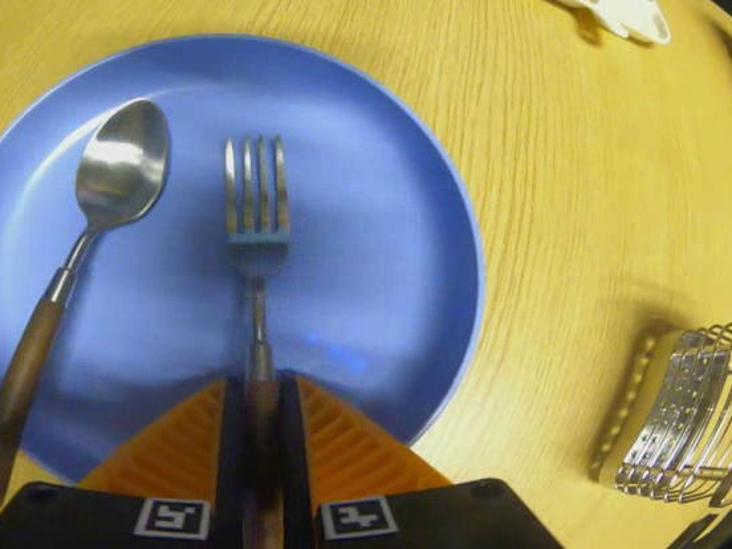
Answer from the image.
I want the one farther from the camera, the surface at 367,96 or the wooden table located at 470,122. the wooden table located at 470,122
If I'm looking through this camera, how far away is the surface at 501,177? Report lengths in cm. approx. 18.5 centimeters
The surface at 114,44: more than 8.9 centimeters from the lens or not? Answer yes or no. yes
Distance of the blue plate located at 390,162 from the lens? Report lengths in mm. approx. 167 millimeters
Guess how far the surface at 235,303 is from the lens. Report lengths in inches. approx. 5.9 inches
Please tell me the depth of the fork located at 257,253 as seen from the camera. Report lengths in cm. approx. 15.2 centimeters
